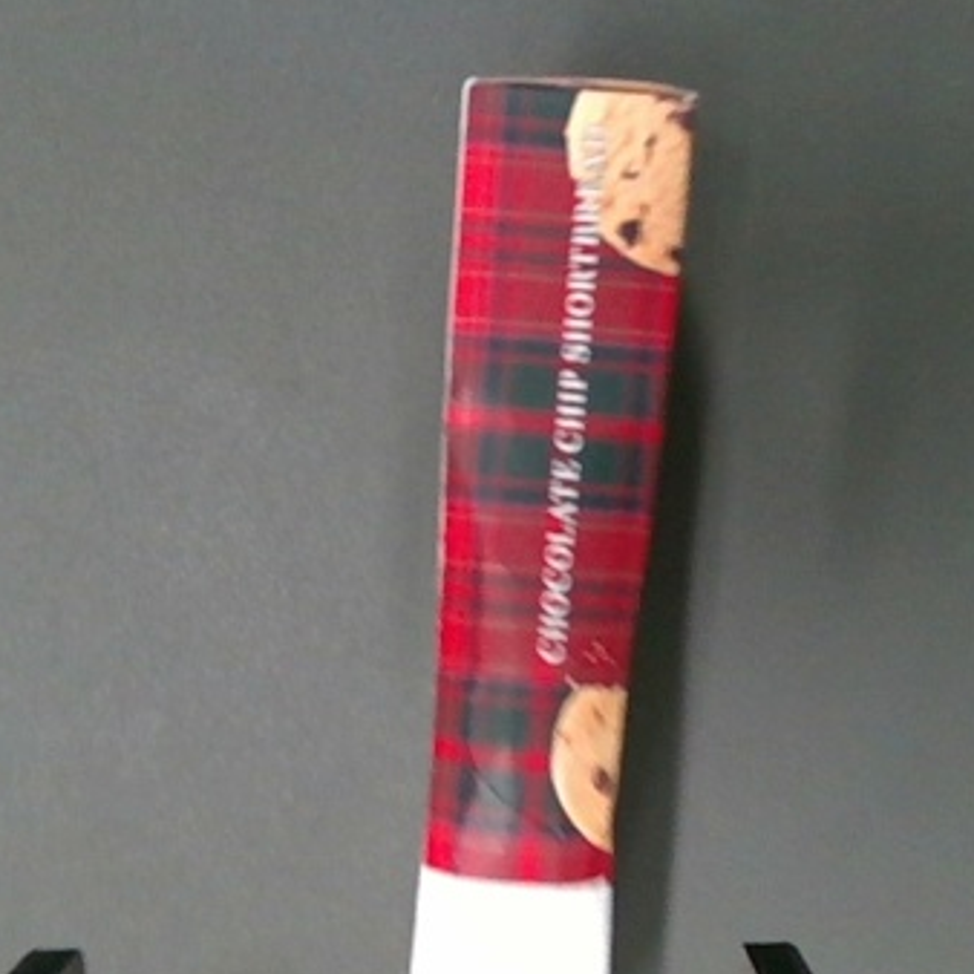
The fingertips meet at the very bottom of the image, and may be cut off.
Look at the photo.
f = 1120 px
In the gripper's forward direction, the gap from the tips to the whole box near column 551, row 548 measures 4 cm.
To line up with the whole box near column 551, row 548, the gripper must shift right.
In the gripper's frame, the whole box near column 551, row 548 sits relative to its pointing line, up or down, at 5 cm up.
